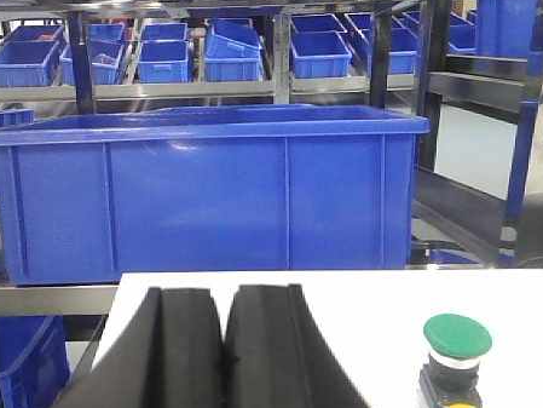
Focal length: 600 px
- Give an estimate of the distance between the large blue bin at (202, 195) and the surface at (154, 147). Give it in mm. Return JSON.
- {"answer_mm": 71}
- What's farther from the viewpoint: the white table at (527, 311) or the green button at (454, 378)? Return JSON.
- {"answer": "white table"}
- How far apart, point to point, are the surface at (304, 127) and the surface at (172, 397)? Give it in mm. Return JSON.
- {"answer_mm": 524}
